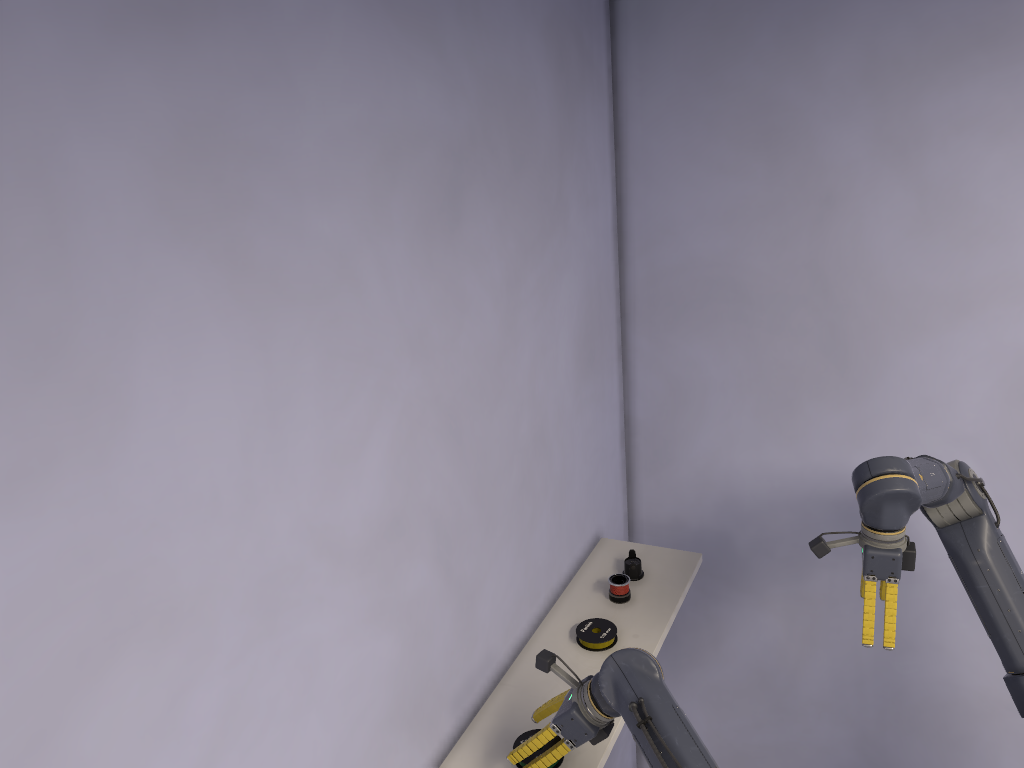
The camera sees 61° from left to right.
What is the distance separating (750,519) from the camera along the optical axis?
209.4 centimetres

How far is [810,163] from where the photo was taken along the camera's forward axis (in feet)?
5.816

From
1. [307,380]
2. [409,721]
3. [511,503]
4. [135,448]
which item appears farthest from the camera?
[511,503]

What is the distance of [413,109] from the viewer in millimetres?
1194

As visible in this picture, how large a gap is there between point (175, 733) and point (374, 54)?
819mm

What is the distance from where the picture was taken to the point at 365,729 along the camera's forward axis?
1.205 meters

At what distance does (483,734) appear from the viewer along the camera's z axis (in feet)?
4.805

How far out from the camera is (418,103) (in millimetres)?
1204

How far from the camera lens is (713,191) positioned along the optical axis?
73.78 inches

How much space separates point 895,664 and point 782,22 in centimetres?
146.3

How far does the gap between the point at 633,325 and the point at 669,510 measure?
483mm

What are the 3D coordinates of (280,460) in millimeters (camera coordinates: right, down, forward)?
(-266, 88, 1001)

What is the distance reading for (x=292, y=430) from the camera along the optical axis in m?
1.016

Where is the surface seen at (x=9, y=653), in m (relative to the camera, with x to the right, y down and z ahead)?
(-0.412, 0.221, 0.715)

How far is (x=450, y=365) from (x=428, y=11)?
1.660 ft

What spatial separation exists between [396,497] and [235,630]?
0.328 meters

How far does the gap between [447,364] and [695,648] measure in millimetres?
1328

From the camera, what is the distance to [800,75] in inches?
67.98

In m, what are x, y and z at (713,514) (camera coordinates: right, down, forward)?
(0.492, 0.319, 2.132)

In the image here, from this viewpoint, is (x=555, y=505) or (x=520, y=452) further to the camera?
(x=555, y=505)

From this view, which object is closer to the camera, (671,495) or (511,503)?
(511,503)

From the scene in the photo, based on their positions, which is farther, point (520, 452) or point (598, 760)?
point (520, 452)

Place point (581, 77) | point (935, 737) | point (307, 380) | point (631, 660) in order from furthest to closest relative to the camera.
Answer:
point (935, 737)
point (581, 77)
point (631, 660)
point (307, 380)
